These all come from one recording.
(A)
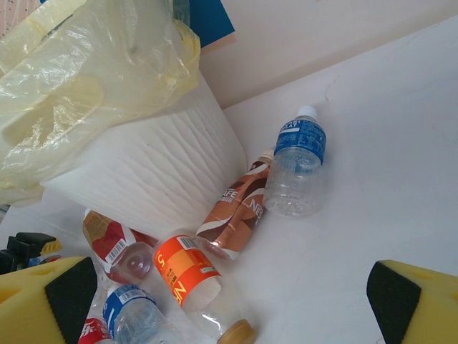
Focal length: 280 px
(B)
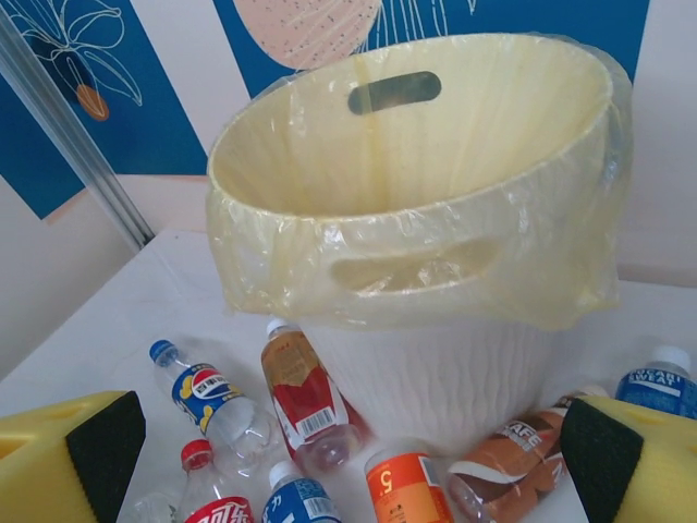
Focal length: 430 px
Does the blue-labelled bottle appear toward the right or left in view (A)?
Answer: Right.
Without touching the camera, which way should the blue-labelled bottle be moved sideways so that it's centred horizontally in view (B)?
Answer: Right.
